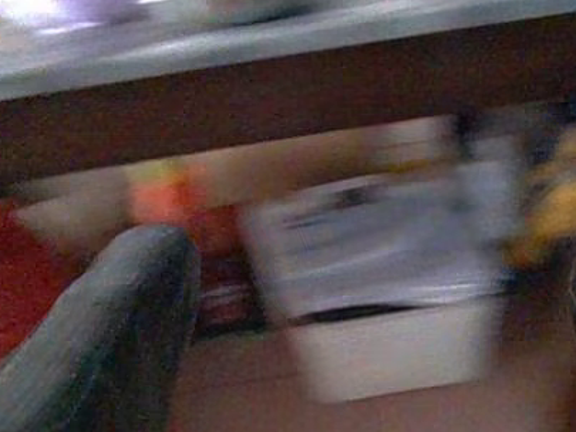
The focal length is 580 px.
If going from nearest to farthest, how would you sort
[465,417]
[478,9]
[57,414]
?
[57,414]
[478,9]
[465,417]

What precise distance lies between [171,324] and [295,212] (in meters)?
0.88

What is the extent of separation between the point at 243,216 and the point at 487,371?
20.47 inches

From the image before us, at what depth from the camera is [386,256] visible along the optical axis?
86.9 cm

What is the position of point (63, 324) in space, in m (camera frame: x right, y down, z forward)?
(-0.027, 0.013, 0.071)

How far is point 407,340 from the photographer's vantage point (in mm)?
909

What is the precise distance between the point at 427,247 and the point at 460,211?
0.10 metres

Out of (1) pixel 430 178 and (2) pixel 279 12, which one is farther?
(1) pixel 430 178

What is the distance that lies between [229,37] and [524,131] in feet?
2.30

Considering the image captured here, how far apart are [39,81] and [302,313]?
0.59 meters

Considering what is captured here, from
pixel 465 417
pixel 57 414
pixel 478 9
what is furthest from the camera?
pixel 465 417

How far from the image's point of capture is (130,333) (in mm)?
73

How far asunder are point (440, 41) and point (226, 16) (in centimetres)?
15.4

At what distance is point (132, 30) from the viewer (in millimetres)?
460

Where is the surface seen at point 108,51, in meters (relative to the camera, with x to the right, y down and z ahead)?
(-0.128, -0.118, 0.431)

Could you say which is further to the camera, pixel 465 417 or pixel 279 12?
pixel 465 417

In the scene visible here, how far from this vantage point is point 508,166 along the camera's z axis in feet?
3.21

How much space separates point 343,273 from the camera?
872 millimetres

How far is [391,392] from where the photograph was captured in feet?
3.13

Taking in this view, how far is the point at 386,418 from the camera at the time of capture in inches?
36.12

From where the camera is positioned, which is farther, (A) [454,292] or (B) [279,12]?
(A) [454,292]

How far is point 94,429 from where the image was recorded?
6.5 centimetres

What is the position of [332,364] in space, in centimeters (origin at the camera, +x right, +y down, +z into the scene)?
(7.3, 24.3, 93.6)
